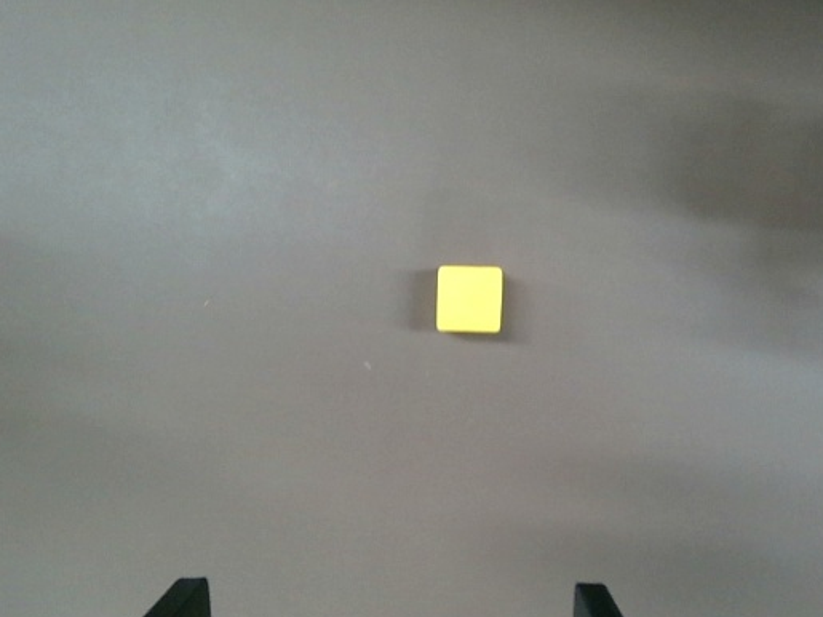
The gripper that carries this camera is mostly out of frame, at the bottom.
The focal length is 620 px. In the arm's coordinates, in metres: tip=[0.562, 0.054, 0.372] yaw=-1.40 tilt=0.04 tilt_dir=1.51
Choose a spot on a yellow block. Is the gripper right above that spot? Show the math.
Yellow block: pixel (469, 290)
Where the gripper would land: (439, 395)
Offset right in the picture ≈ 0.025 m
Offset up in the picture ≈ 0.089 m
Picture right, in the arm's axes = (cos(yaw), sin(yaw)) = (cos(-1.40), sin(-1.40)) = (0.170, -0.985)
Picture up, in the arm's axes = (-sin(yaw), cos(yaw)) = (0.985, 0.170)
Move = offset right × picture right + offset up × picture up = 0.025 × (0.170, -0.985) + 0.089 × (0.985, 0.170) = (0.092, -0.009) m
Goal = tip + move = (0.562, 0.054) + (0.092, -0.009) = (0.654, 0.045) m
Length of the move = √(0.092² + (-0.009)²) = 0.092 m
Lined up (within 0.02 m)? 0.092 ≥ 0.02, so no
